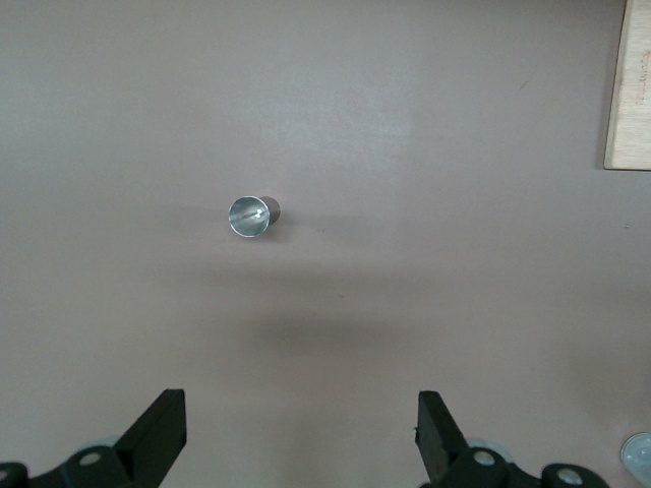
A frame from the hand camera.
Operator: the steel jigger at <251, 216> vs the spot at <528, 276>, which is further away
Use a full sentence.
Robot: Depth comparison of the steel jigger at <251, 216> and the spot at <528, 276>: the farther is the spot at <528, 276>.
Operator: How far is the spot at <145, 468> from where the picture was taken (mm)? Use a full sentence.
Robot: The camera sees the spot at <145, 468> at a depth of 120mm.
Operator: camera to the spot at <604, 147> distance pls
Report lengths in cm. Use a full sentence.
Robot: The z-distance from the camera to the spot at <604, 147> is 55.1cm.
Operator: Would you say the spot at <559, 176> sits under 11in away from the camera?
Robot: Nope
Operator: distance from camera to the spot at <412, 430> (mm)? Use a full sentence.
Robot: Relative to the camera, the spot at <412, 430> sits at a depth of 624mm.
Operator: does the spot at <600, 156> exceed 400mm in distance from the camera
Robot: Yep
